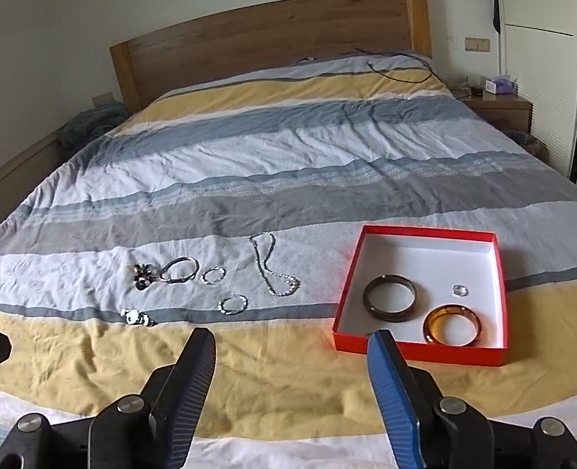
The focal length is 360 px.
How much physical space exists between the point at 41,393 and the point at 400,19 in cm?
211.7

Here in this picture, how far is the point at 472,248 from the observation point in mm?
485

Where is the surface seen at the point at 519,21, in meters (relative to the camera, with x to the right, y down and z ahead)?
(1.262, -1.184, 1.377)

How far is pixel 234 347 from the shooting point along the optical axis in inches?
16.93

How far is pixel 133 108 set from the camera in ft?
6.531

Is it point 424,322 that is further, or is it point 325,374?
point 424,322

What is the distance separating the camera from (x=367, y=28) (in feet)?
5.506

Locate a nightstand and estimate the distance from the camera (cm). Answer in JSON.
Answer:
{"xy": [502, 107], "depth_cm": 153.4}

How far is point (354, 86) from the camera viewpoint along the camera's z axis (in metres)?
1.469

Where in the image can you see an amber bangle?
(454, 325)

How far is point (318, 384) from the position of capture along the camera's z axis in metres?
0.366

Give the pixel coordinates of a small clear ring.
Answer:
(460, 291)

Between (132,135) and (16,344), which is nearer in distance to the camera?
(16,344)

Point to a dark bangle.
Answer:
[391, 297]

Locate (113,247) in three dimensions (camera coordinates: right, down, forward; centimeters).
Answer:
(-37.0, 2.5, 68.5)

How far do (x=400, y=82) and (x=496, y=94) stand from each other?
27.20 inches

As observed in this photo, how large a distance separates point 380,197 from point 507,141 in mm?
527

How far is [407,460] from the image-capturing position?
66 mm

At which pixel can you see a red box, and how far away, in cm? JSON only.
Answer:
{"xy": [421, 349], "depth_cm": 35.7}

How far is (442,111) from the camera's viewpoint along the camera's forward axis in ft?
3.679

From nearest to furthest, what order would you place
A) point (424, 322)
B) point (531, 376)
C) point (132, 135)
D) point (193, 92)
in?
point (531, 376) → point (424, 322) → point (132, 135) → point (193, 92)

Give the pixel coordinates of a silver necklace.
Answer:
(275,277)

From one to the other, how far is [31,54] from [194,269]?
2.099m
